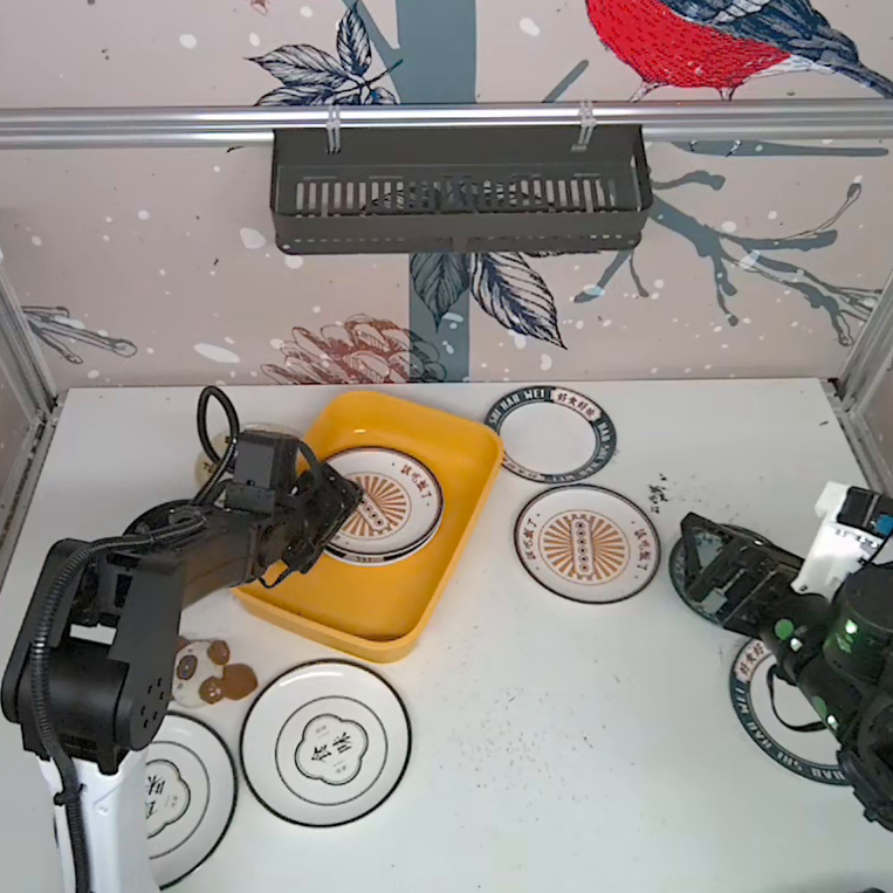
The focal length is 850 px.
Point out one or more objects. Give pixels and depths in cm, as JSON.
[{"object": "white flower plate black rim", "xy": [325, 741], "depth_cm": 89.3}, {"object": "black hanging wire basket", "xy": [467, 190], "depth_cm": 106.4}]
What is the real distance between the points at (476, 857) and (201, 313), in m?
0.761
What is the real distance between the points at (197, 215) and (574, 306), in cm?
51.4
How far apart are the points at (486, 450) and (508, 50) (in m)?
0.461
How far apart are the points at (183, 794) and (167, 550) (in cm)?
36.3
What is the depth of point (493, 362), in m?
1.244
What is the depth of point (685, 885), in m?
0.815
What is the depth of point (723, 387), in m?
1.229
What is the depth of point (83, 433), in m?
1.206
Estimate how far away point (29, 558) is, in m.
1.059
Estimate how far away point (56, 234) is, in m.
1.072
